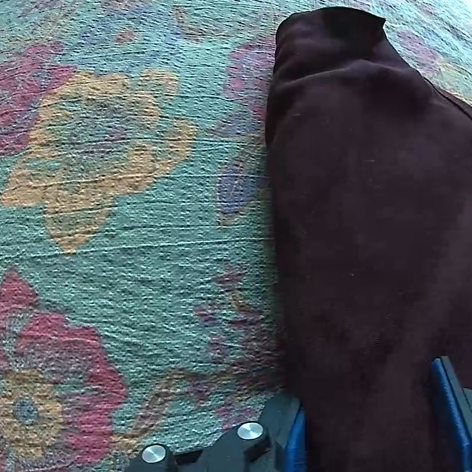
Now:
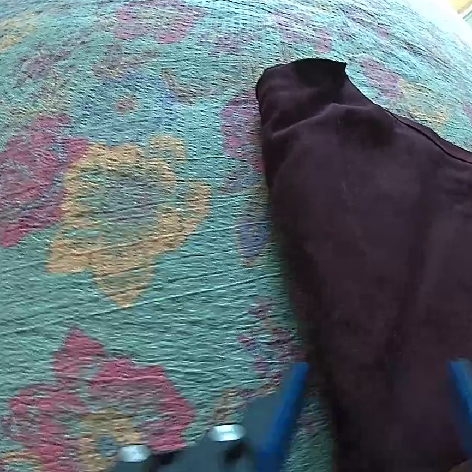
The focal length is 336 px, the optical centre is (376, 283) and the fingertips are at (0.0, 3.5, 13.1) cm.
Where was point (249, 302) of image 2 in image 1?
[216, 267]
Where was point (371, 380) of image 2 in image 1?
[357, 381]
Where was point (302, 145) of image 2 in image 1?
[317, 99]
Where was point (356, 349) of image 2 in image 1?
[340, 345]
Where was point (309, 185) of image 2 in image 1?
[318, 143]
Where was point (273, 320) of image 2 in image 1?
[242, 294]
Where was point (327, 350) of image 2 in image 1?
[303, 341]
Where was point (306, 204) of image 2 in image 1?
[310, 164]
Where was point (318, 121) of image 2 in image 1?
[342, 76]
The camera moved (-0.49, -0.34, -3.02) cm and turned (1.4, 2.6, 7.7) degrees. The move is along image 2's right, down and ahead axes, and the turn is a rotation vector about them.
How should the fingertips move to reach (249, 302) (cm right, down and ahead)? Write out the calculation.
In image 1: (216, 267)
Lens distortion: too large to triangulate
Depth by eye ≈ 12.7 cm
Right of the camera ≈ -5.1 cm
Down from the camera ≈ 0.8 cm
Offset = (right, down, depth) - fingertips = (-5.1, 0.8, 12.7) - (0.0, 3.5, 13.1) = (-5.1, -2.7, -0.4) cm
Is that point where the fingertips would close? no
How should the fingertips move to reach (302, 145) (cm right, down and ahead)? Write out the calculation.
In image 1: (317, 99)
Lens distortion: too large to triangulate
Depth by eye ≈ 14.8 cm
Right of the camera ≈ -3.5 cm
Down from the camera ≈ -6.5 cm
Offset = (right, down, depth) - fingertips = (-3.5, -6.5, 14.8) - (0.0, 3.5, 13.1) = (-3.5, -10.0, 1.7) cm
Is that point where the fingertips would close? no
